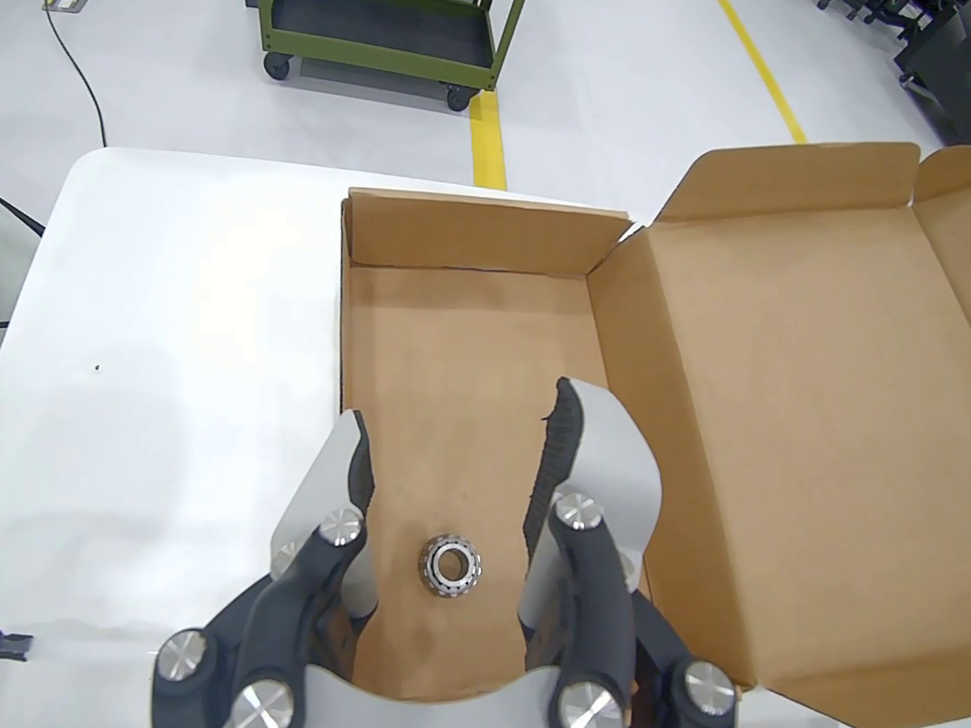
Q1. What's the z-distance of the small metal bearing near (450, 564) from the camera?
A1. 27.4 cm or so.

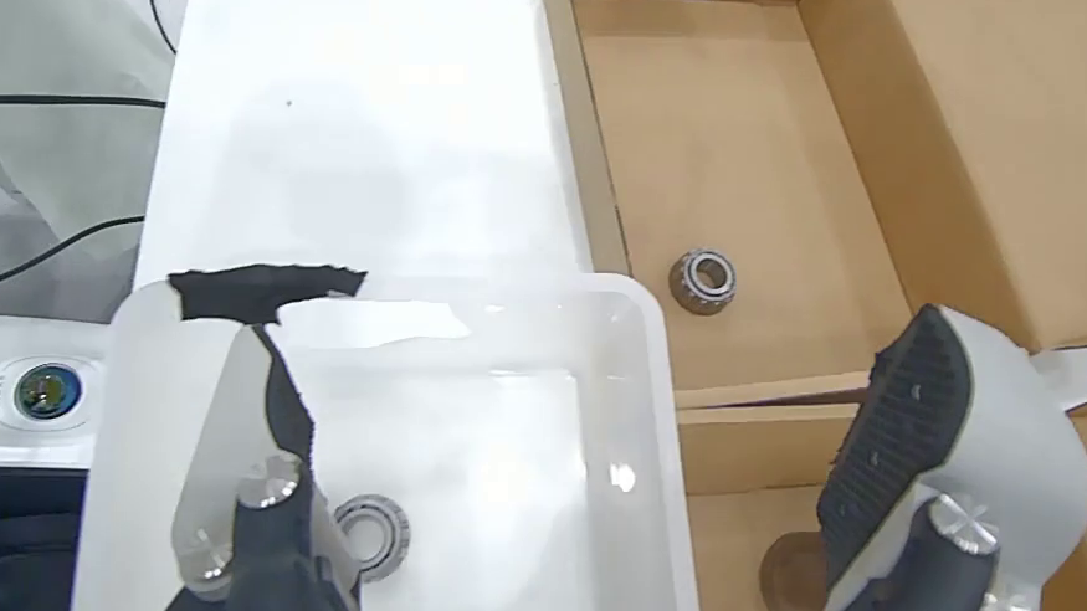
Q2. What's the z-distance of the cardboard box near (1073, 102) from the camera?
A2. 34.1 cm or so.

